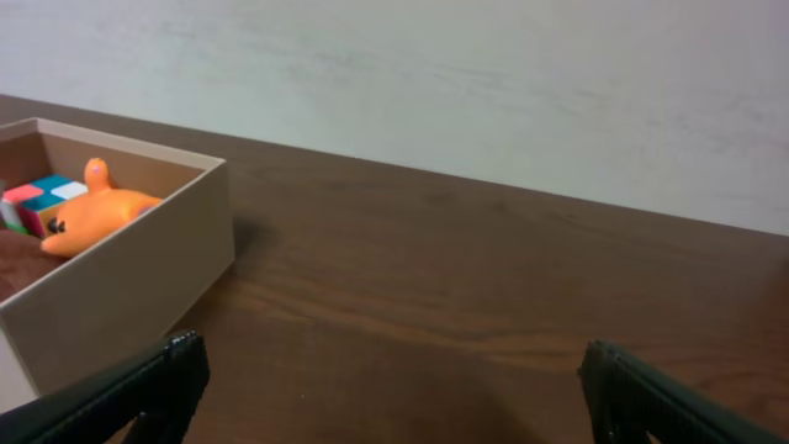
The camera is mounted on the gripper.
(1) With respect to the gripper, is the orange-yellow toy located at (x=106, y=215) located on the left or on the right?
Solution: left
(2) Q: how far are the fingertips from the cube located at (x=36, y=196) in cm? Digits only.
Solution: 38.7
(3) How far are the fingers' ends from the container located at (x=136, y=278) in cm? Digits only.
Solution: 22.8
